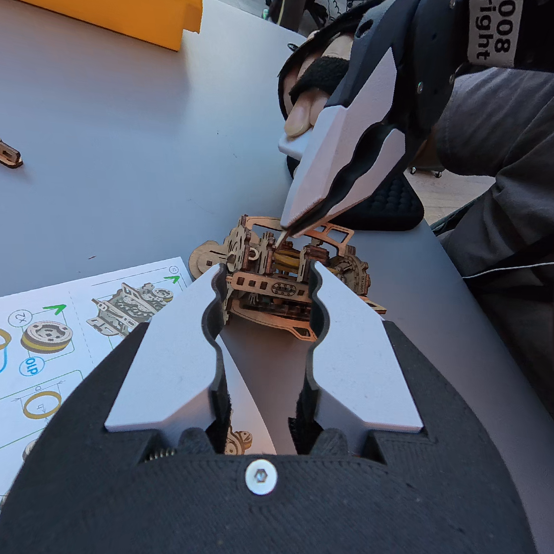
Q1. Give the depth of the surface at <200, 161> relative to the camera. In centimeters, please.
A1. 26.0 cm

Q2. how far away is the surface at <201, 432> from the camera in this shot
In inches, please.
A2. 2.3 in

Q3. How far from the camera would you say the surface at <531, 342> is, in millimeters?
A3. 287 mm

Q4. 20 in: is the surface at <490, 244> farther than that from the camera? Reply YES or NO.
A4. NO

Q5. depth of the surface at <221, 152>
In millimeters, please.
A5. 280 mm

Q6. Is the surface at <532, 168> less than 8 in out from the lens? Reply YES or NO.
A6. NO

